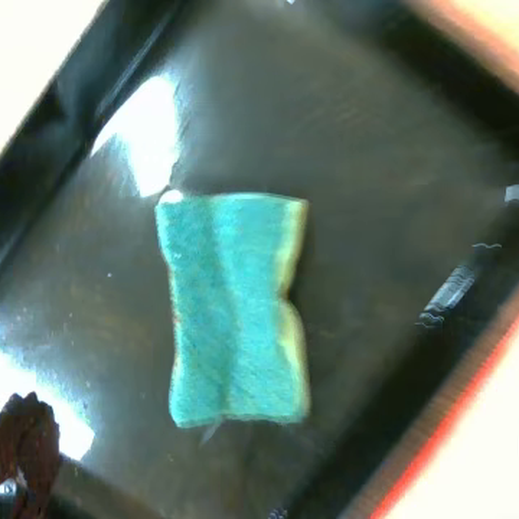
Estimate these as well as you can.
> Teleop question: on the wrist feed, do I drive up or down to aim at the tray at pixel (316, 101)? Tell me briefly.
Up.
> Does the green sponge at pixel (229, 235) appear on the left or right relative to the tool tip? Tell me briefly.
Hmm, left.
> how much further does the gripper need to advance to be level with the tray at pixel (316, 101)
Answer in m. Tell me briefly.
About 0.138 m.
> what sideways move puts the gripper in line with the tray at pixel (316, 101)? Answer in m. Tell me briefly.
It comes to 0.011 m right.
